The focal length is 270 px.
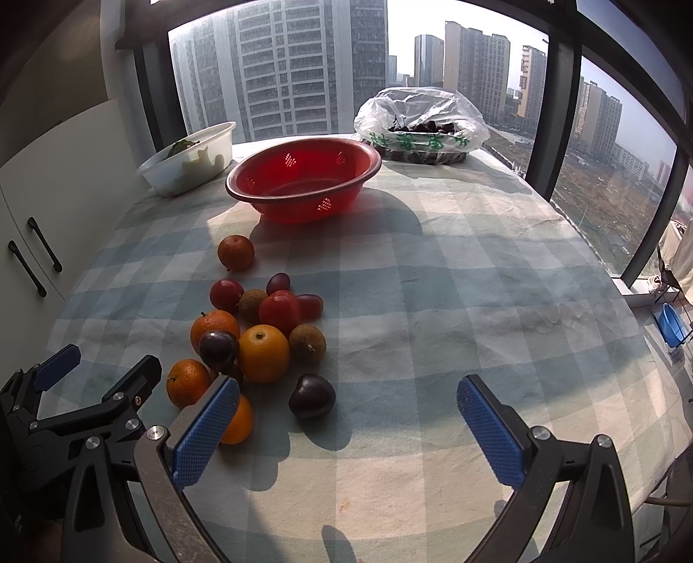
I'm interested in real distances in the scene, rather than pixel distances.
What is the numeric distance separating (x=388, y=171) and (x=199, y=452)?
1.401 feet

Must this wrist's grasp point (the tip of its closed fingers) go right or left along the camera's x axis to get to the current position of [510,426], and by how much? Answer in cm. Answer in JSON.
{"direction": "right", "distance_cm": 5.2}

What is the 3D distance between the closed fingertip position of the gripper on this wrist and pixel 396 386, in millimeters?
57

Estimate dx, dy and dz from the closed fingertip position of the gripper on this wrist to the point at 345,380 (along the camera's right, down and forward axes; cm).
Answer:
(-0.3, 1.7, 4.7)

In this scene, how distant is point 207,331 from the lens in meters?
0.149

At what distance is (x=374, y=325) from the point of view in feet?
0.661

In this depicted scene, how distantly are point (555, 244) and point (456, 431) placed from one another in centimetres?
28.9

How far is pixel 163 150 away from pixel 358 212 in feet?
1.698

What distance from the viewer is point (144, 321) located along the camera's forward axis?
0.211m

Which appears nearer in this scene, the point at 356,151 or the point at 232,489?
the point at 232,489

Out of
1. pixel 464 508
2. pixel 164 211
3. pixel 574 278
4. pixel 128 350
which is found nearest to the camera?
pixel 464 508

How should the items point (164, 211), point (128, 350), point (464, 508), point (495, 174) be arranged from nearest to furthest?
point (464, 508) → point (128, 350) → point (164, 211) → point (495, 174)

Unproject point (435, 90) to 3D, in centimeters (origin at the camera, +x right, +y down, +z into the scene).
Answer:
(17.4, -41.7, 38.2)

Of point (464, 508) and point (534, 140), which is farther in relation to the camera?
point (534, 140)

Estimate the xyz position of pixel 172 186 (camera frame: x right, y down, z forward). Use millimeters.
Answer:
(-326, -212, 380)

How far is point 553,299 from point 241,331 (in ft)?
0.961

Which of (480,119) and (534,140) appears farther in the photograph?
(534,140)

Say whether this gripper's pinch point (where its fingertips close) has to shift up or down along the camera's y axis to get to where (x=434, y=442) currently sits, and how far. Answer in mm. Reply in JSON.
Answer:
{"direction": "down", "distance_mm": 53}

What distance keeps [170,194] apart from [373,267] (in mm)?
431

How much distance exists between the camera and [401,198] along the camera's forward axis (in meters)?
0.331

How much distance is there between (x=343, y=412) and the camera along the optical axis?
0.531 feet

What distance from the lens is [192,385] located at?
14.7 centimetres

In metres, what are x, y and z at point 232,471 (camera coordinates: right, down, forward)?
(-0.074, 0.110, 0.133)

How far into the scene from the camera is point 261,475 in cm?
13.3

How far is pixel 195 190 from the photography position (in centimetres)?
40.2

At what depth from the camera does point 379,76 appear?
48.8cm

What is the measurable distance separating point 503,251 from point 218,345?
0.289 m
